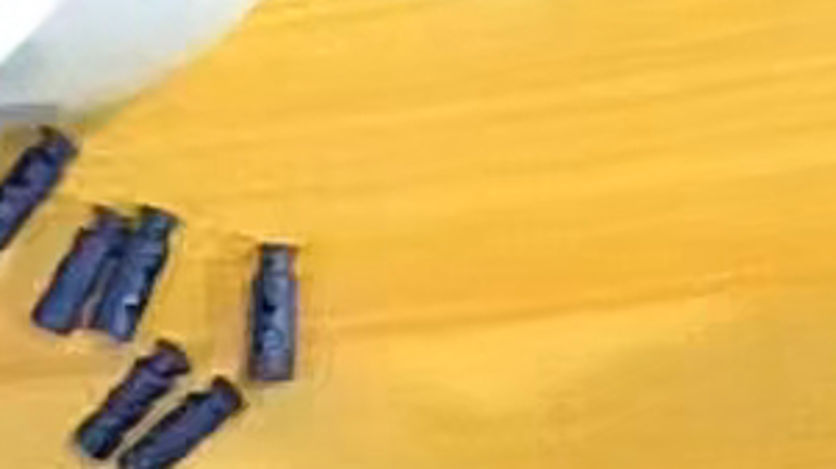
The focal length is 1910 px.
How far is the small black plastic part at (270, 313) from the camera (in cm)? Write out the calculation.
Edge pixels: (274, 242), (271, 385)
Real size ≈ 2.4 cm
Size in pixels = √((274 - 271)² + (385 - 242)²) = 143 px
Depth = focal length · real size / size in pixels = 1910 · 2.4 / 143 = 32.1 cm
